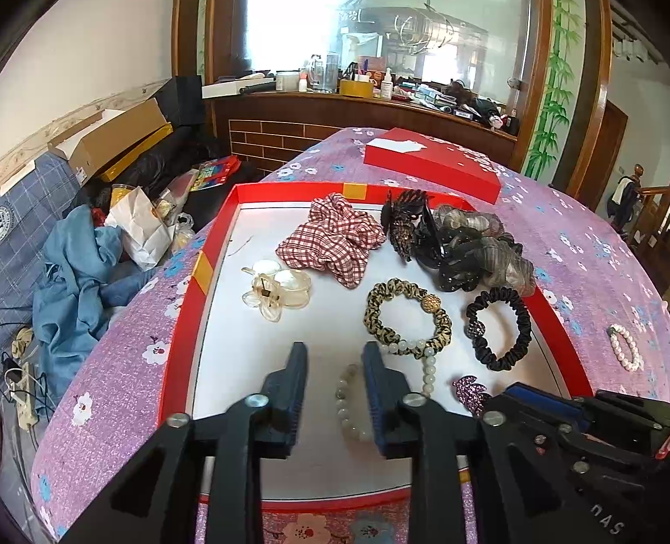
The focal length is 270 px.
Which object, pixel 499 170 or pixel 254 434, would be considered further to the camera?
pixel 499 170

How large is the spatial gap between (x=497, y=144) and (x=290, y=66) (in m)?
0.852

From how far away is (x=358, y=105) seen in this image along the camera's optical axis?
707 millimetres

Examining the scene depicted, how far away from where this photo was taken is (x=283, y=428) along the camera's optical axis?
71mm

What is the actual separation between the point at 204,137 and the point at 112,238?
0.674 m

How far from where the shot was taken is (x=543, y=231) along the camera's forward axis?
0.332 meters

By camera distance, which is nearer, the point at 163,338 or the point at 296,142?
the point at 163,338

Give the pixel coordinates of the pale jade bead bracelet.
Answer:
(347,403)

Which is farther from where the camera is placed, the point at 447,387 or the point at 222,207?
the point at 222,207

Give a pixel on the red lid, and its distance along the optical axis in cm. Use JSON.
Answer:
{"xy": [433, 162], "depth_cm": 37.7}

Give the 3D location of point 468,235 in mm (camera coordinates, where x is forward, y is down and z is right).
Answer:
(190, -30, 105)

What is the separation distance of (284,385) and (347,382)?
0.194 ft

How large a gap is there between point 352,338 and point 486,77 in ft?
3.567

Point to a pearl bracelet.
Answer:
(625, 347)

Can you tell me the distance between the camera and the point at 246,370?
0.455 ft

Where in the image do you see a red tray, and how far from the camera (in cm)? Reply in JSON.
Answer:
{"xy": [183, 338], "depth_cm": 12.9}

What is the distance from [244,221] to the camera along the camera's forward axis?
246mm

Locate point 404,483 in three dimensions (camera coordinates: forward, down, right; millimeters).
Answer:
(99, 106, 35)

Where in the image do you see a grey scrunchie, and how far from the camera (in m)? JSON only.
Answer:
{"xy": [467, 252], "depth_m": 0.168}

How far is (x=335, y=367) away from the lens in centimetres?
14.6

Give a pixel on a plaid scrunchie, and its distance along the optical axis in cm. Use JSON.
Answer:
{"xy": [334, 239], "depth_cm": 17.6}

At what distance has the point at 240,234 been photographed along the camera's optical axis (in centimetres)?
23.3

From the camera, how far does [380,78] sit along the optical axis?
2.335 feet
